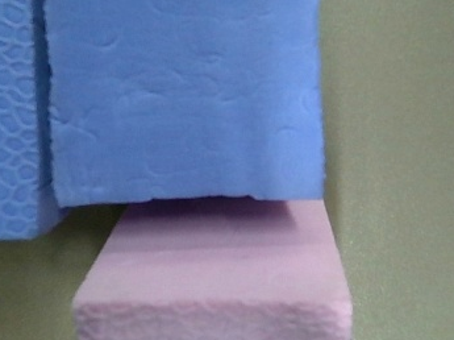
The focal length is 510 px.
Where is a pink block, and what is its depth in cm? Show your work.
Location: (212, 305)
Edge pixels: (76, 326), (350, 326)
Apparent span = 350 - 76 = 274 px
Actual span ≈ 5.7 cm
Depth = focal length × actual span / apparent span = 510 × 5.7 / 274 = 10.6 cm
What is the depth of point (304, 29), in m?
0.117
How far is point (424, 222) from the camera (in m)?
0.187
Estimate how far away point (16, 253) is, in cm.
17.4
